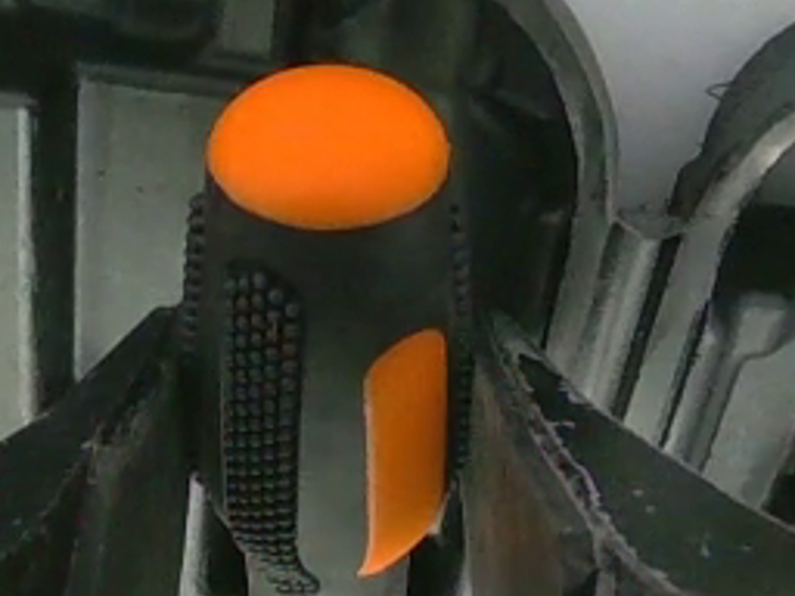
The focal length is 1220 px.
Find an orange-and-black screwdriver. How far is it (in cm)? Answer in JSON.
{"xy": [327, 355], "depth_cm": 11.8}
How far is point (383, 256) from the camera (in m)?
0.114
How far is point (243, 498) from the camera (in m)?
0.132
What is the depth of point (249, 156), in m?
0.116
